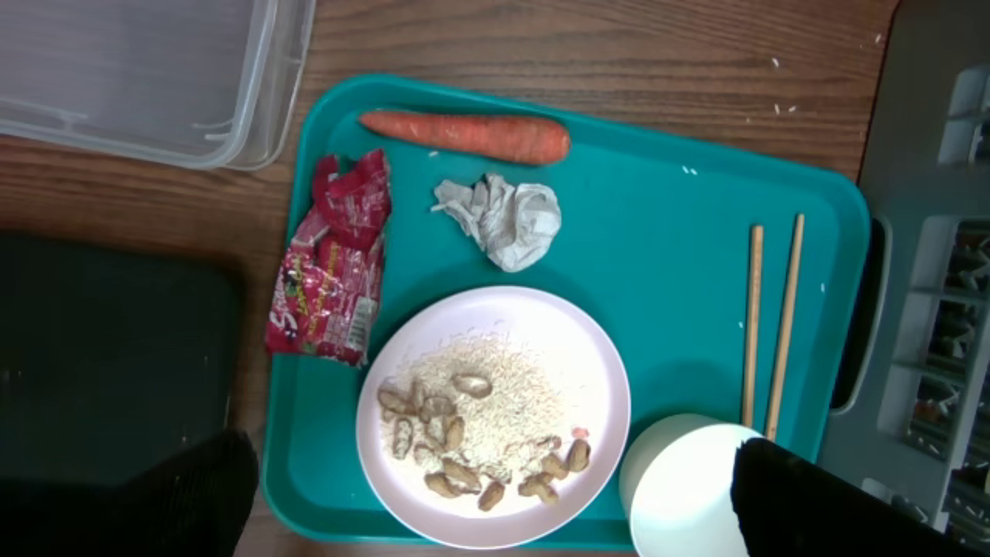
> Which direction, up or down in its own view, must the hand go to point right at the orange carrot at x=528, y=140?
up
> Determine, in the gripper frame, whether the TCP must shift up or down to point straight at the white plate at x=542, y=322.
down
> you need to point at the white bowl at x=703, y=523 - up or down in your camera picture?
down
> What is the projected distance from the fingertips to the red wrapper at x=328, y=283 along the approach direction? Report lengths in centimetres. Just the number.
19.8
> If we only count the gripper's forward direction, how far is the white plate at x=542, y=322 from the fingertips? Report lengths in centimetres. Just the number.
22.4
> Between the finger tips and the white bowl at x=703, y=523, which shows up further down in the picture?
the white bowl at x=703, y=523
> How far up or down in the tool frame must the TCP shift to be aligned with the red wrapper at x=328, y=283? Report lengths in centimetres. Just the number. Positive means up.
-6.3
